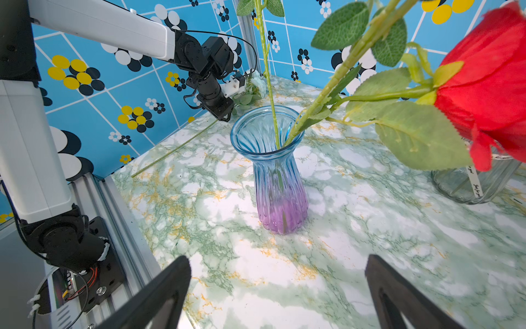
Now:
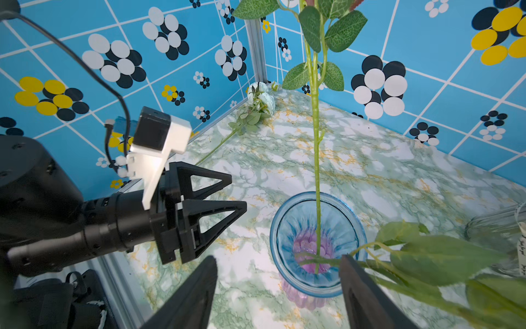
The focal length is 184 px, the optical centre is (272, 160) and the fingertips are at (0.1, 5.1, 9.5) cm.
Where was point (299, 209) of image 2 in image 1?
[260, 120]
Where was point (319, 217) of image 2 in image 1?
[276, 125]
